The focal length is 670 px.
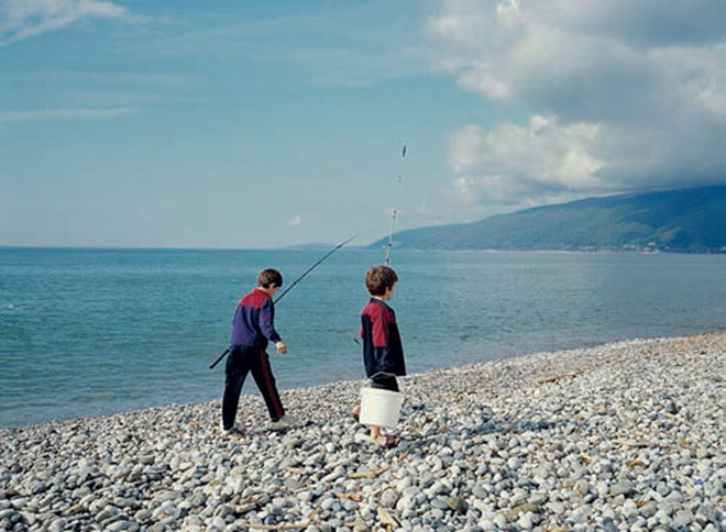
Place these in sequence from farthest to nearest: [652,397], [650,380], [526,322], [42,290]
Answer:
[42,290] → [526,322] → [650,380] → [652,397]

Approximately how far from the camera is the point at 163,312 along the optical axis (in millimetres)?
40938

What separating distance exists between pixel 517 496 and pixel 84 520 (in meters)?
3.89

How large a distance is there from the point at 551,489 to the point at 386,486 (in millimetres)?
1526

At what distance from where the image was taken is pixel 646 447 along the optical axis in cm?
718

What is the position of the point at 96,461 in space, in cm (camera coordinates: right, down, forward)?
(-323, 236, 805)

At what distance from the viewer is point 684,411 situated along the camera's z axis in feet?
28.2

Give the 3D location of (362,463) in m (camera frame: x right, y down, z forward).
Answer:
(-0.01, 2.11, 7.10)

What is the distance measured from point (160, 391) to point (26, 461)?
9.19 metres

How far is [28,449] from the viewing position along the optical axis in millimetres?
9609

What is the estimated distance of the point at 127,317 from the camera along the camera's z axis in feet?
126

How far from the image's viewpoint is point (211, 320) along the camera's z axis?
36.7 m

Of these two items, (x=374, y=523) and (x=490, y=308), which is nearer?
(x=374, y=523)

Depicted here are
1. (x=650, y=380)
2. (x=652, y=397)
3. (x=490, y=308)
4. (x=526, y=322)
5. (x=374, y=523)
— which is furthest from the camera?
(x=490, y=308)

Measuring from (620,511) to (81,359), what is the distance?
847 inches

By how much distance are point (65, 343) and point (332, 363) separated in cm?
1239

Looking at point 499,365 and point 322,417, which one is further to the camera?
point 499,365

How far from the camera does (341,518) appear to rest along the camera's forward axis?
18.7ft

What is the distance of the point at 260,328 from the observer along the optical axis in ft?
27.2

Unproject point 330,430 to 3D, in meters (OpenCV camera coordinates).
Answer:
(-0.41, 2.08, 8.42)

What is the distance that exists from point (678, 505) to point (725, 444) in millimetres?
2123

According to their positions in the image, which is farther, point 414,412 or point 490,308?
point 490,308

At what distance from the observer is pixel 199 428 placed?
984 cm
